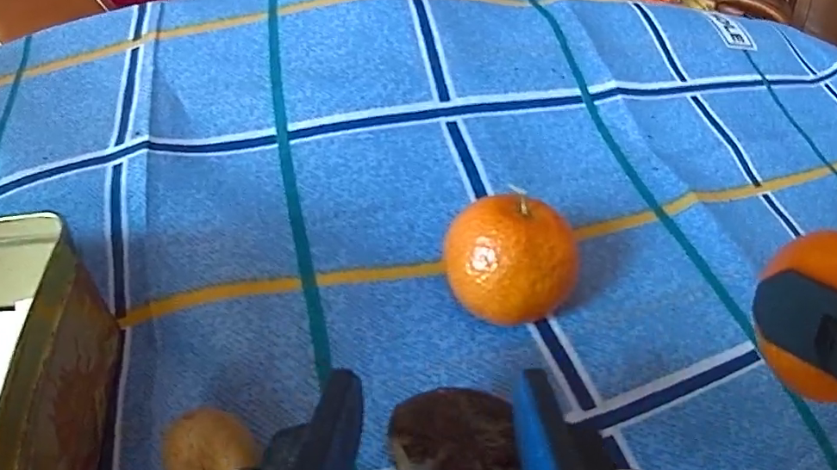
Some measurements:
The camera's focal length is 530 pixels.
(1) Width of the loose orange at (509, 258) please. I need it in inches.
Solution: about 1.8 inches
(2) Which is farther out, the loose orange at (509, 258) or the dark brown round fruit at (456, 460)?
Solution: the loose orange
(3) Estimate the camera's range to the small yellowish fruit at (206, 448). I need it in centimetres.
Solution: about 12.1 centimetres
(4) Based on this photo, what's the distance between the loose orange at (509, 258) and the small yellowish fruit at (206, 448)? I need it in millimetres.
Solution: about 105 millimetres
